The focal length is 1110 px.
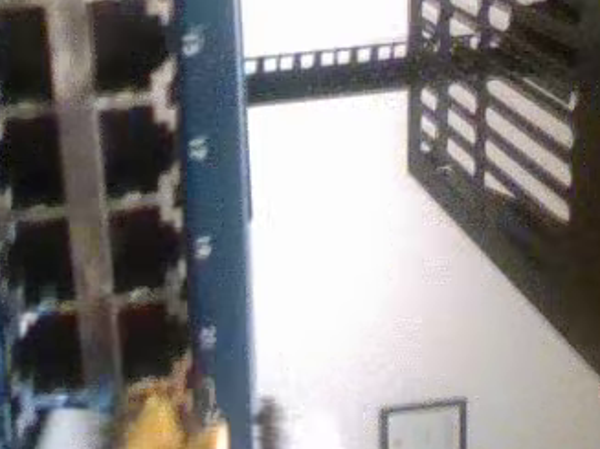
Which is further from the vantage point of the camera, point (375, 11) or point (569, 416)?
point (569, 416)

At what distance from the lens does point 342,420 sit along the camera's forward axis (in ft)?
10.242

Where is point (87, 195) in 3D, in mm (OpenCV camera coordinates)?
(-28, -4, 144)

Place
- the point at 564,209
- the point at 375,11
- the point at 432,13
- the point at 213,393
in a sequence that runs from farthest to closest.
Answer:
the point at 375,11, the point at 432,13, the point at 564,209, the point at 213,393

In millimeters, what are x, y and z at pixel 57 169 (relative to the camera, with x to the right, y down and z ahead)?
(-32, -7, 144)

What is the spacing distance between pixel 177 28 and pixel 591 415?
321.7 centimetres

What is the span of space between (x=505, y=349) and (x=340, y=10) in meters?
1.049

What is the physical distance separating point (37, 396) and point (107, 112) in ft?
0.138

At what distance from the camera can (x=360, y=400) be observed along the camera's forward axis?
312.0cm

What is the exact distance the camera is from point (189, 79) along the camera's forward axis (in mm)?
141

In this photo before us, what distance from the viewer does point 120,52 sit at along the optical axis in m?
0.140

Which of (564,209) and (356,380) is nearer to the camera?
(564,209)

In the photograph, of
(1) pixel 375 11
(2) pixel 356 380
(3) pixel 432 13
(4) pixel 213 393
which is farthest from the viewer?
(2) pixel 356 380

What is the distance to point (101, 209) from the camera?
0.477 ft

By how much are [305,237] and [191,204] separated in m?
2.870

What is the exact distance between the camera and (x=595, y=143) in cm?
38.8

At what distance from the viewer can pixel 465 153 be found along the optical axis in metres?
0.521

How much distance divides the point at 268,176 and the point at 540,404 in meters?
0.986

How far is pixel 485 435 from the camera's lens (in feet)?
10.422

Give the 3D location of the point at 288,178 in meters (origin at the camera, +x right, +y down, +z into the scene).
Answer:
(-0.029, -0.122, 2.983)

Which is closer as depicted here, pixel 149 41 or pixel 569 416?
pixel 149 41

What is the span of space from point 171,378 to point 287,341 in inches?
115.08

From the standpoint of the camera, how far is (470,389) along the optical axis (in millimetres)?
3148
